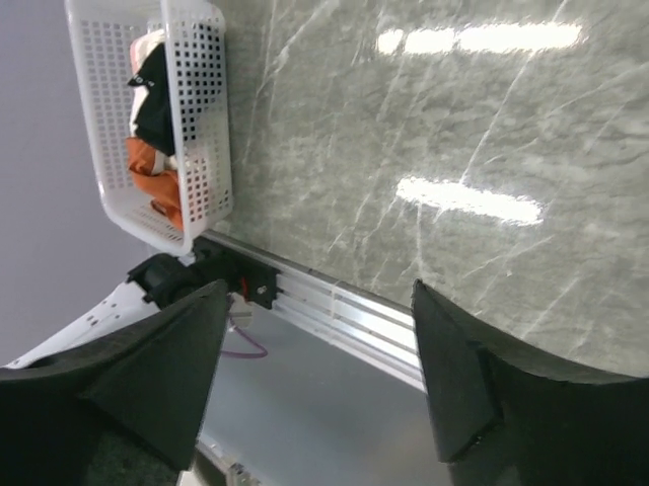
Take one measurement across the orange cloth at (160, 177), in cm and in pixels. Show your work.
True size ≈ 4.7 cm
Opposite edges: (144, 191), (171, 170)
Size in the image = √((171 - 144)² + (191 - 170)²) = 34 px
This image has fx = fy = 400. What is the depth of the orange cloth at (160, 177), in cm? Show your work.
Depth = focal length × true size / size in the image = 400 × 4.7 / 34 = 55.3 cm
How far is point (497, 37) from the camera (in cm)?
31.9
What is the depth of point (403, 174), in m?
0.407
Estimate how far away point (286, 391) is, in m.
0.646
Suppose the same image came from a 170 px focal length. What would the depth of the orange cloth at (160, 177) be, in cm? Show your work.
Depth = focal length × true size / size in the image = 170 × 4.7 / 34 = 23.5 cm
